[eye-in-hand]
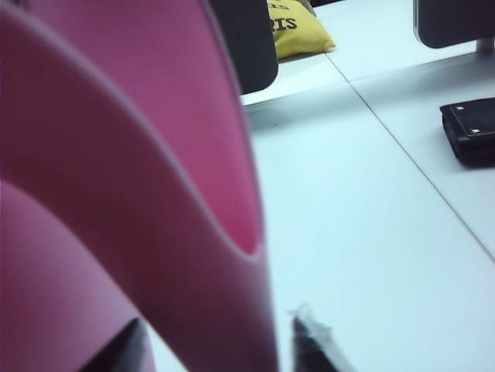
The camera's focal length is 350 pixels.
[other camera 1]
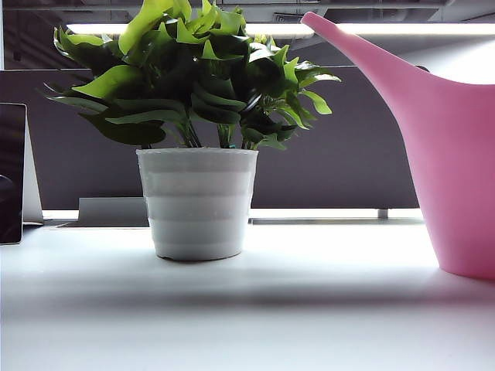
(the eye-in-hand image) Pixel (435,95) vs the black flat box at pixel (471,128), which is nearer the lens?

The black flat box at pixel (471,128) is nearer.

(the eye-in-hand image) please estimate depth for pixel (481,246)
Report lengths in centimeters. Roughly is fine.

Roughly 23 cm.

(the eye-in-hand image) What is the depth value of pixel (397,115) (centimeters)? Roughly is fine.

That's 42 cm.

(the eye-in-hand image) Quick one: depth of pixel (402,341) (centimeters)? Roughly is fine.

Pixel (402,341) sits about 19 cm away.

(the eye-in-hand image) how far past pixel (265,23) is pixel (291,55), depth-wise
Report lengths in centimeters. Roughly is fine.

Depth difference is 22 cm.

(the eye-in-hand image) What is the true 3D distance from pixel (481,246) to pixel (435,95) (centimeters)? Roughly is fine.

Best guess: 26 cm.

